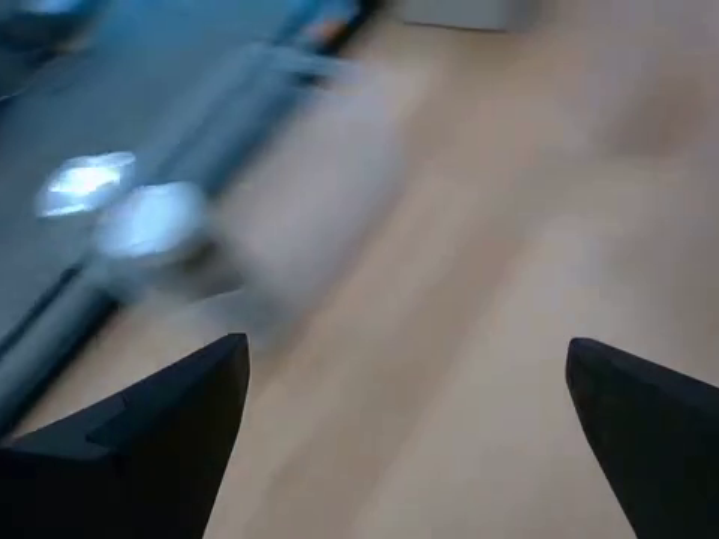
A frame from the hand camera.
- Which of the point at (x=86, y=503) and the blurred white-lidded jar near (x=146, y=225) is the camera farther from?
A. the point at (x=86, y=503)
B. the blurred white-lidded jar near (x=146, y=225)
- B. the blurred white-lidded jar near (x=146, y=225)
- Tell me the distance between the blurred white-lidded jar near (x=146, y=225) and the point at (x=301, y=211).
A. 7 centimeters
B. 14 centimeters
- B. 14 centimeters
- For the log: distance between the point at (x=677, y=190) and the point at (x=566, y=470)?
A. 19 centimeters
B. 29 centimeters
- A. 19 centimeters
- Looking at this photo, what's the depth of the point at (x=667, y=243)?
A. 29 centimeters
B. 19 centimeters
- A. 29 centimeters
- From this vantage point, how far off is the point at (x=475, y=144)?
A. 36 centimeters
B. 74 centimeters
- A. 36 centimeters
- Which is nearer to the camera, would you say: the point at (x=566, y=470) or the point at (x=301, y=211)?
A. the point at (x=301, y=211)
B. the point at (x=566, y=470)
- B. the point at (x=566, y=470)
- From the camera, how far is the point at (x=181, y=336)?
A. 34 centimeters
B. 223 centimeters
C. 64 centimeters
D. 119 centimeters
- A. 34 centimeters
